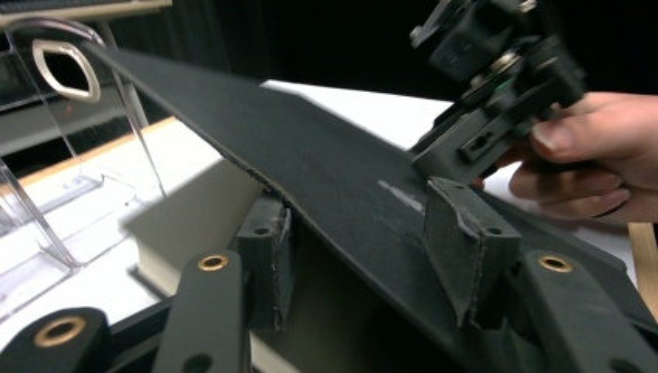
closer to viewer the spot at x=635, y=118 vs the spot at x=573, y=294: the spot at x=573, y=294
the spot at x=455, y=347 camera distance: 7.1 centimetres
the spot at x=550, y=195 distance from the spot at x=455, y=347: 16.4 centimetres
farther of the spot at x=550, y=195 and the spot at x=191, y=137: the spot at x=191, y=137
